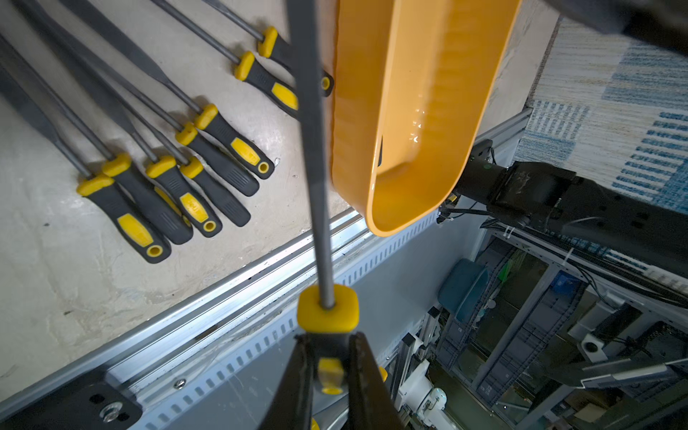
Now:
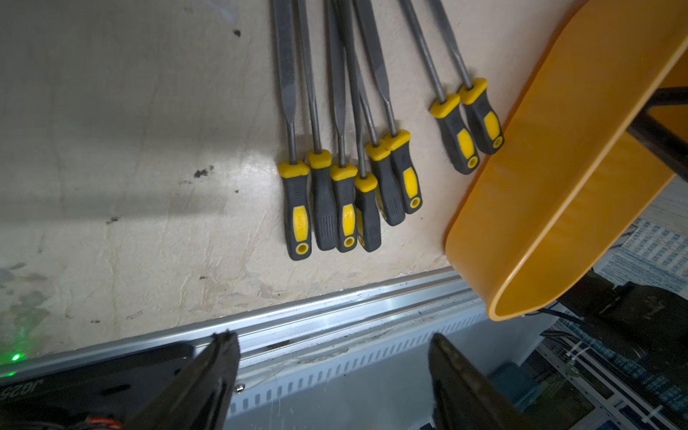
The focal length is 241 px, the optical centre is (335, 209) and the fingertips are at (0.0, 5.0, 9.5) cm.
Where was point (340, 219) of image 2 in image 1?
[184, 210]
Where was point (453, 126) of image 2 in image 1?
[262, 83]
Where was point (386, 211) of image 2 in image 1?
[234, 185]
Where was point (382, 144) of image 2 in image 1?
[186, 127]
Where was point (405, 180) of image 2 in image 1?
[237, 150]
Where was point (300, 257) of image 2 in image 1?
[159, 259]
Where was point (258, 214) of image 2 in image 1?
[92, 236]
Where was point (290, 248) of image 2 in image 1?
[142, 255]
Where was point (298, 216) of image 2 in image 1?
[127, 224]
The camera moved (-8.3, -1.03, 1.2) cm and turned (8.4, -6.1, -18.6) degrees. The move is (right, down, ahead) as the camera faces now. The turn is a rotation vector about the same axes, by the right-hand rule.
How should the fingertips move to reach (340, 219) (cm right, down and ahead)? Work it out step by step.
Same point in image 1: (184, 210)
Lens distortion: small
Corrected for the turn = (184, 210) rotated by (-8.4, 6.1, 18.6) degrees = (219, 202)
Disparity in x = 219 − 340 = -121 px
Pixels from centre = 219 − 335 = -116 px
Depth = (focal length × move right − pixels from centre × move ahead) / disparity = (241 × (-8.3) − (-116) × 1.2) / (-121) = (-2000.3 − (-139.2)) / (-121) = -1861.1 / (-121) = 15.4 cm
Right of the camera = (x − centre x) × depth / focal length = (340 − 335) × 15.4 / 241 = 0.3 cm
Down from the camera = (y − centre y) × depth / focal length = (219 − 209) × 15.4 / 241 = 0.6 cm
Offset = (right, down, depth) − fingertips = (0.3, 0.6, 15.4) − (0.0, 5.0, 9.5) = (0.3, -4.4, 5.9) cm
Between the fingers? no
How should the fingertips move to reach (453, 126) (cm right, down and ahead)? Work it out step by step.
Same point in image 1: (262, 83)
Lens distortion: small
Corrected for the turn = (262, 83) rotated by (-8.4, 6.1, 18.6) degrees = (327, 115)
Disparity in x = 327 − 453 = -126 px
Pixels from centre = 327 − 335 = -8 px
Depth = (focal length × move right − pixels from centre × move ahead) / disparity = (241 × (-8.3) − (-8) × 1.2) / (-126) = (-2000.3 − (-9.6)) / (-126) = -1990.7 / (-126) = 15.8 cm
Right of the camera ≈ 7.8 cm
Down from the camera ≈ -5.1 cm
Offset = (right, down, depth) − fingertips = (7.8, -5.1, 15.8) − (0.0, 5.0, 9.5) = (7.8, -10.1, 6.3) cm
Between the fingers? no
